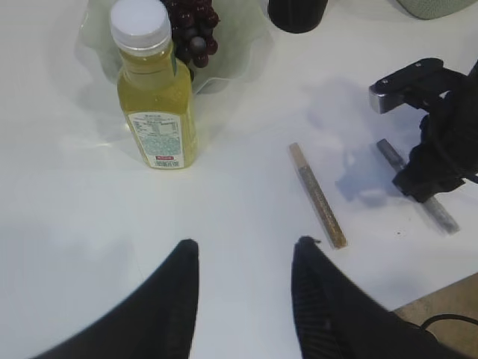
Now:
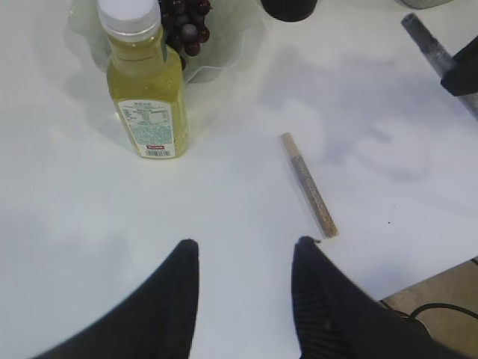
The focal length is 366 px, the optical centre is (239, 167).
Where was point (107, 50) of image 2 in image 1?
[118, 63]
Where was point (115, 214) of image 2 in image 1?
[124, 224]
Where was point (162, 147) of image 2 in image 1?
[171, 158]
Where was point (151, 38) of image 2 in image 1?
[162, 52]
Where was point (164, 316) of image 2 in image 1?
on the gripper
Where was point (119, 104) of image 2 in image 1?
[130, 116]
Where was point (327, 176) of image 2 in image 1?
[335, 186]
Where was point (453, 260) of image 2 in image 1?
[464, 271]
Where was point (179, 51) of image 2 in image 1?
[188, 63]
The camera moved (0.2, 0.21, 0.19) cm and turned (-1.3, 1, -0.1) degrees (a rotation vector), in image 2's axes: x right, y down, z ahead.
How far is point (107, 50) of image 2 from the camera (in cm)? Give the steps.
Match in image 1: (118, 63)
Lens distortion: small
With the camera's turn undone = (118, 63) rotated by (1.3, -1, 0.1) degrees = (110, 53)
Shift in x = 110 - 107 = 3 px, too small to triangulate
Estimated depth ≈ 41.2 cm
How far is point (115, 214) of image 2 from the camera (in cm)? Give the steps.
Match in image 1: (124, 224)
Lens distortion: small
With the camera's turn undone = (124, 224) rotated by (1.3, -1, 0.1) degrees = (117, 216)
Shift in x = 117 - 115 = 2 px, too small to triangulate
Estimated depth ≈ 39.2 cm
